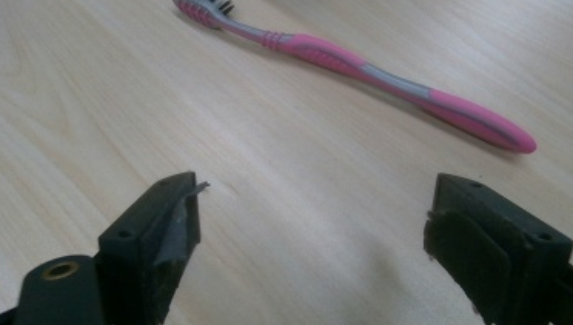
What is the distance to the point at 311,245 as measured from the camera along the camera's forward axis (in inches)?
5.08

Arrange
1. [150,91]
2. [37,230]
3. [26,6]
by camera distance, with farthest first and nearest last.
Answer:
[26,6] → [150,91] → [37,230]

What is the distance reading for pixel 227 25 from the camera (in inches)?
6.70

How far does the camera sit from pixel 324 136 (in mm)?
151

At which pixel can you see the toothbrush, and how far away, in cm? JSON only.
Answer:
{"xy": [358, 60], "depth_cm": 15.8}

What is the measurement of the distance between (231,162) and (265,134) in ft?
0.066

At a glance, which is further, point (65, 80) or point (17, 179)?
point (65, 80)

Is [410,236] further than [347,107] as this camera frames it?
No

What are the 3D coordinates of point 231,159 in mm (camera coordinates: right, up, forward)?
(-24, 1, 144)

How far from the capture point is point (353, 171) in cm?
14.3

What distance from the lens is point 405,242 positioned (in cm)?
13.1

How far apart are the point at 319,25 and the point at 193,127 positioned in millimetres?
89

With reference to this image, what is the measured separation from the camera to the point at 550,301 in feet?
0.217

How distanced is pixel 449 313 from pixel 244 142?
10.4 centimetres

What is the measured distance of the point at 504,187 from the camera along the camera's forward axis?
0.142 metres

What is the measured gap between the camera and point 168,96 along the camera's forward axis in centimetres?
15.7

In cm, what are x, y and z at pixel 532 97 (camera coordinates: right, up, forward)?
(12.0, 3.2, 16.4)

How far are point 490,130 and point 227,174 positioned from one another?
4.46 inches
